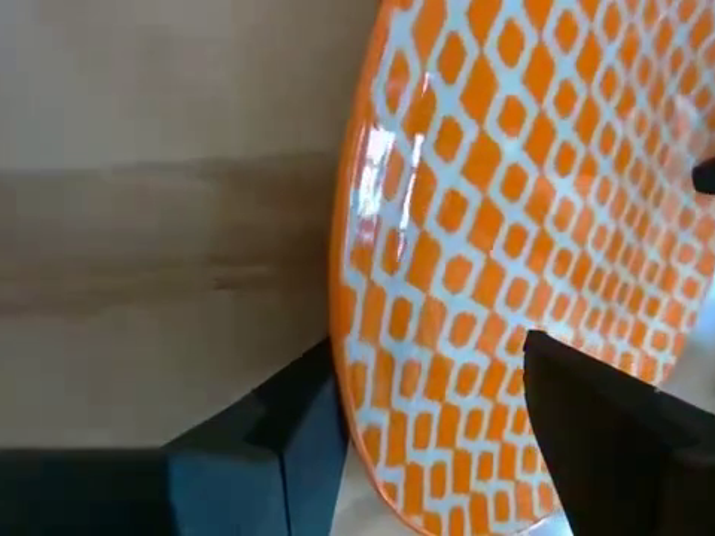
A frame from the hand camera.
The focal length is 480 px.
- depth order the spot at pixel (385, 185) vs the spot at pixel (665, 347) - farther: the spot at pixel (665, 347)
- camera depth of the spot at pixel (438, 237): 11.2 cm
- depth at the spot at pixel (11, 75): 6.8 cm
- the spot at pixel (6, 367) camera range: 7.3 cm
- depth separation the spot at pixel (173, 164) to the spot at pixel (556, 185): 5.1 cm
- point-to-point distance the spot at pixel (556, 185)–the spot at pixel (6, 367): 12.9 cm
